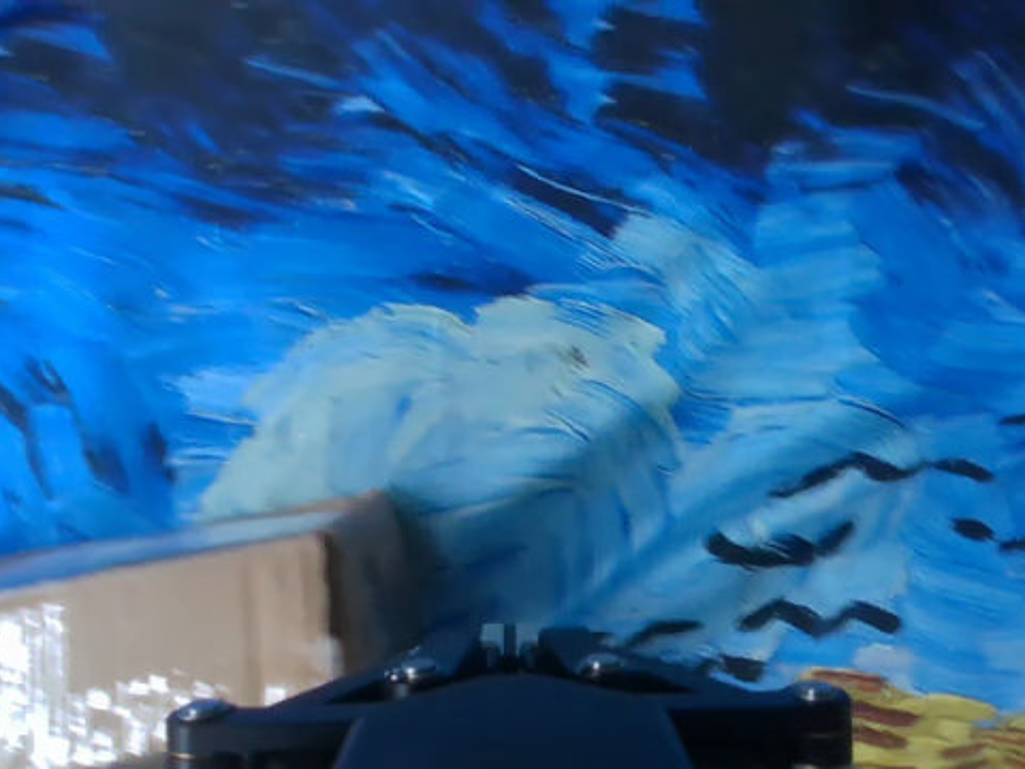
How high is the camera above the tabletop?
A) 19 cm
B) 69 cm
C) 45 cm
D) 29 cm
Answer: C)
